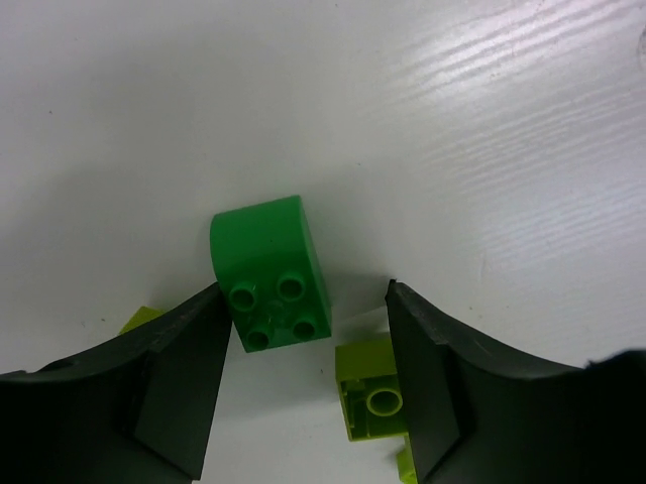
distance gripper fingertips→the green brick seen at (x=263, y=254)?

0.037 meters

